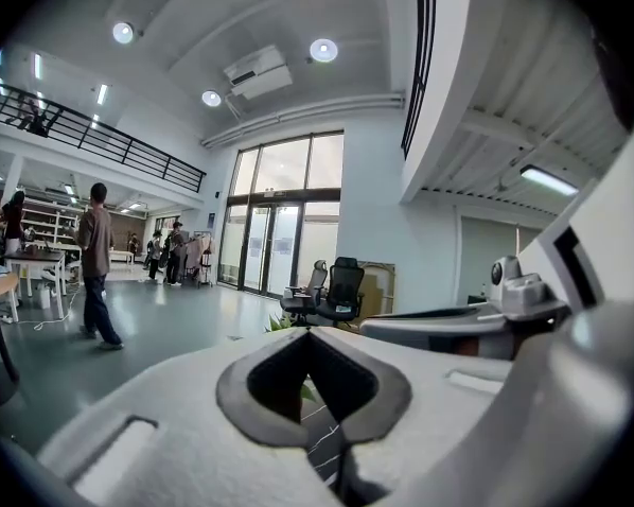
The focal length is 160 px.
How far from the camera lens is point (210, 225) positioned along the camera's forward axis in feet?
13.922

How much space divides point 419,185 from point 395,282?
173.9 cm

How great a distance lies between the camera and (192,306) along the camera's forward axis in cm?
257.8

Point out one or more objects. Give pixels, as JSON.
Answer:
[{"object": "plant", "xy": [285, 324]}]

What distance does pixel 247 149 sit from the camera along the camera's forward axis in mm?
4534

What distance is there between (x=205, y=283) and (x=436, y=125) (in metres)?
5.568

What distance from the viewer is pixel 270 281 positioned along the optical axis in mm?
3948

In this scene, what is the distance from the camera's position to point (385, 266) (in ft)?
9.380

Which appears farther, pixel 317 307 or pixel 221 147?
pixel 221 147

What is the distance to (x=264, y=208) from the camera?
4133 millimetres

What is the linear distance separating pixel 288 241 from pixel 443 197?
3534 millimetres

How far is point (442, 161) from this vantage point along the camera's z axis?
1.802 meters

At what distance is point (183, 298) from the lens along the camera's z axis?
9.117 feet

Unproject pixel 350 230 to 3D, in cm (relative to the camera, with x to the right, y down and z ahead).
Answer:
(66.9, -45.6, 315.7)

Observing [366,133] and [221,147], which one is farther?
[221,147]

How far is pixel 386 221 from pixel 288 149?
3430mm

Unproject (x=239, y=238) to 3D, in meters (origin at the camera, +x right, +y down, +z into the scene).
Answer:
(-2.230, -0.442, 4.278)

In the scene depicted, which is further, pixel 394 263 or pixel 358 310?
pixel 394 263
